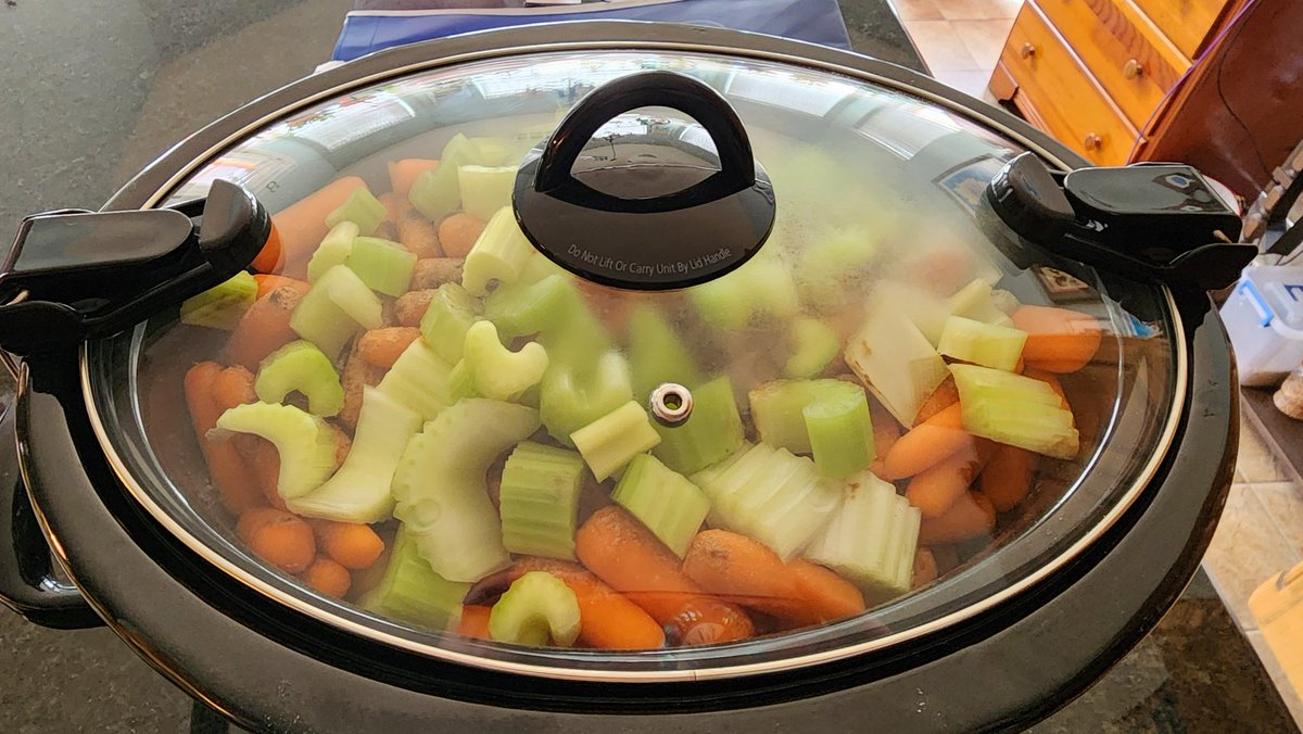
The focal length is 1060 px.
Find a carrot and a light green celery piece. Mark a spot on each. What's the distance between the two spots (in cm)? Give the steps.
Carrot: at (654, 578), depth ~ 27.5 cm
Light green celery piece: at (458, 485), depth ~ 28.4 cm
Gap across the image ~ 5.7 cm
Depth gap = 28.4 - 27.5 = 0.9 cm
Straight-line distance = sqrt(gap across the image**2 + depth gap**2) = sqrt(5.7**2 + 0.9**2) = 5.8 cm
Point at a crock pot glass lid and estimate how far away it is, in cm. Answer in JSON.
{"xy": [625, 388], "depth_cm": 29.3}
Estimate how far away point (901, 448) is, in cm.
29.7
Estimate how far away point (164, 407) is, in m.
0.299
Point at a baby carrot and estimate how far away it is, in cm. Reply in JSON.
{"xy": [599, 608], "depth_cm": 26.9}
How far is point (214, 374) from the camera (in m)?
0.304
